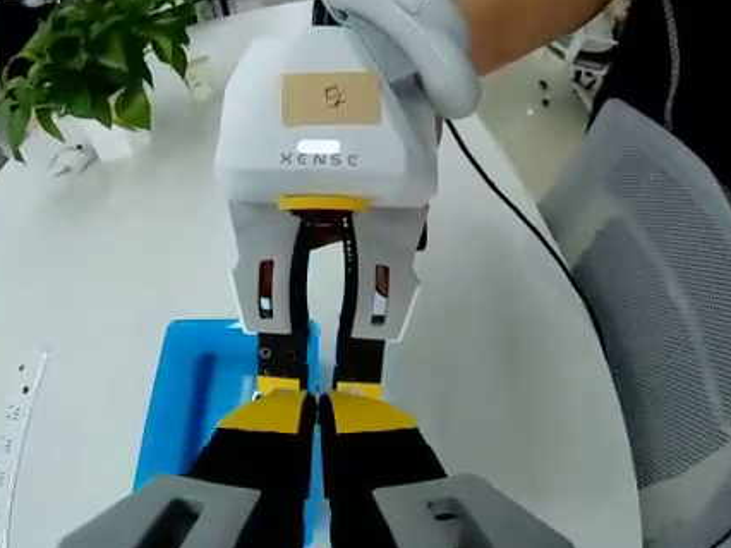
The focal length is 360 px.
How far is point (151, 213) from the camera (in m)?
0.46
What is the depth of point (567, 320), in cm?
26.7
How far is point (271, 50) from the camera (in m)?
0.10
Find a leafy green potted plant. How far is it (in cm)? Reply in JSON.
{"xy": [84, 67], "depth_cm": 42.4}
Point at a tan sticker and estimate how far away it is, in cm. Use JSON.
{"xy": [316, 98], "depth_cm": 8.8}
